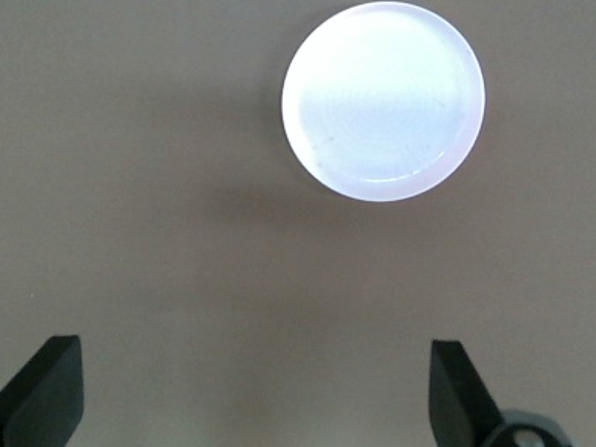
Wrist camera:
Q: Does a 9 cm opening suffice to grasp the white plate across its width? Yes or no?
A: No
